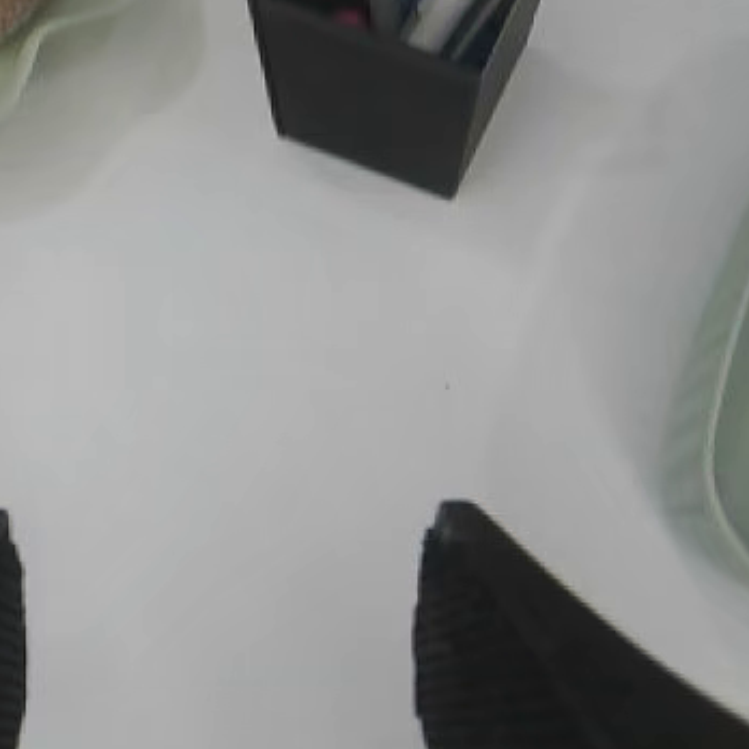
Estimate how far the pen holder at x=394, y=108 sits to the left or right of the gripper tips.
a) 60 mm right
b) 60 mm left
a) 60 mm right
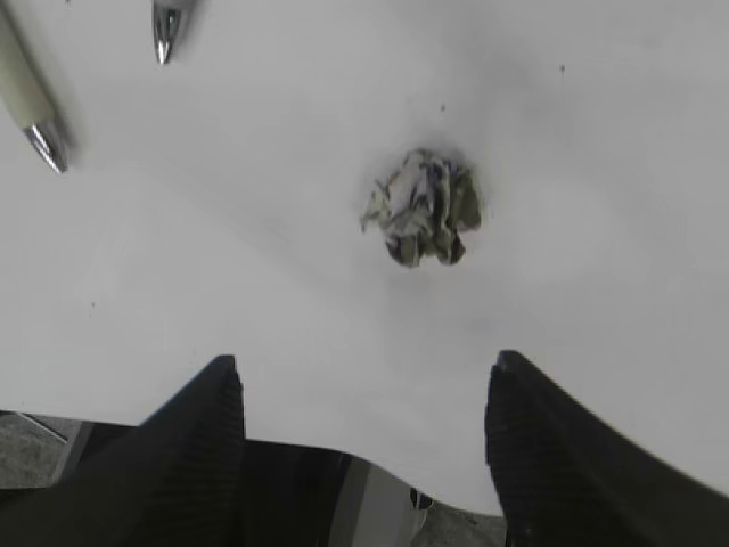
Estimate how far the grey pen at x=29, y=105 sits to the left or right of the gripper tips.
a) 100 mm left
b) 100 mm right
a) 100 mm left
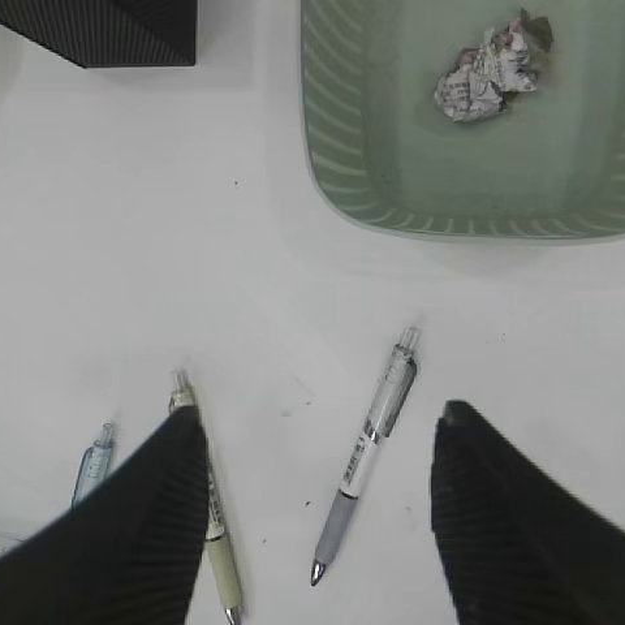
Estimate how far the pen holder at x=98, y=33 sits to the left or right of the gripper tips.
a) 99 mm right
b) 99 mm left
b) 99 mm left
